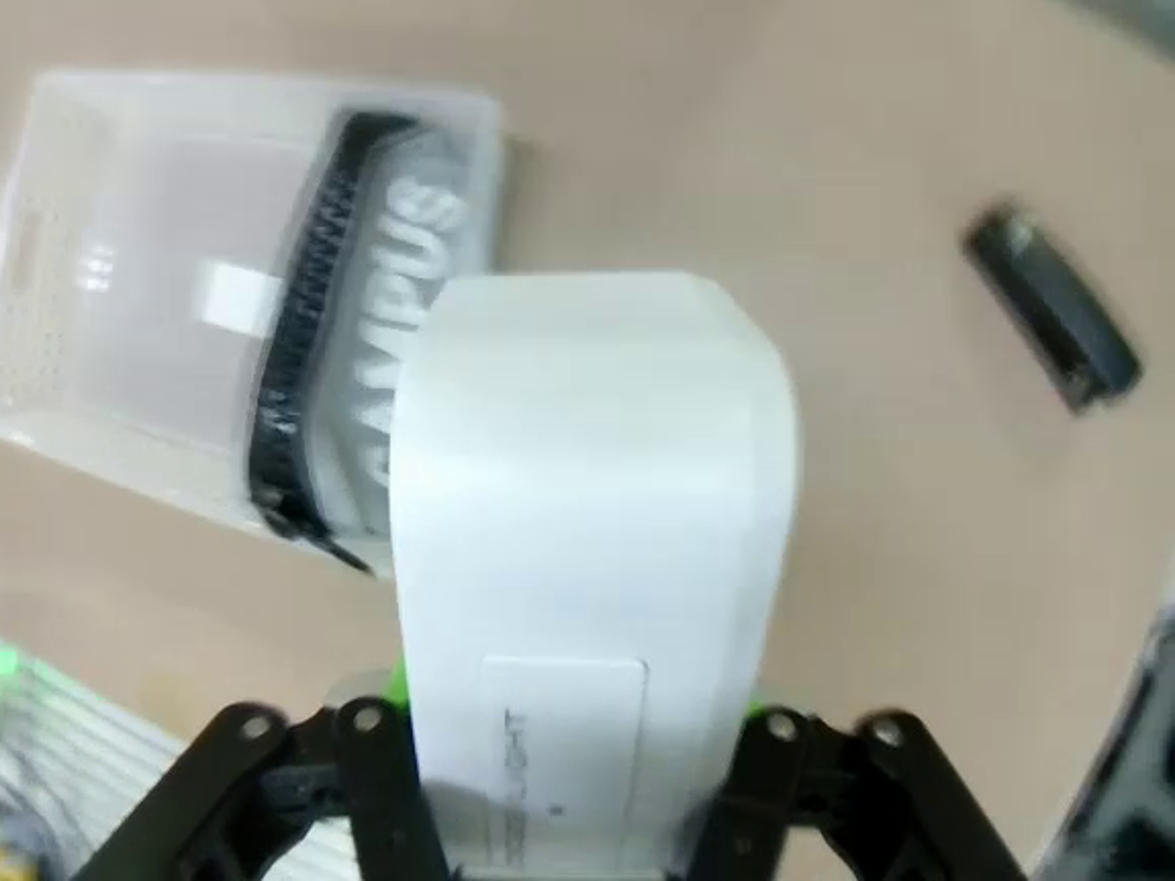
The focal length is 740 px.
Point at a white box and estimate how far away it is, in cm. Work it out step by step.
Pixel: (583, 516)
Edge pixels: (397, 576), (779, 576)
Span in pixels = 779 - 397 = 382 px
True span ≈ 4.7 cm
Distance from the camera = focal length × true span / span in pixels = 740 × 4.7 / 382 = 9.1 cm
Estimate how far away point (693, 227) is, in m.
0.362
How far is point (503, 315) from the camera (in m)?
0.098
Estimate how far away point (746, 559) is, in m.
0.084
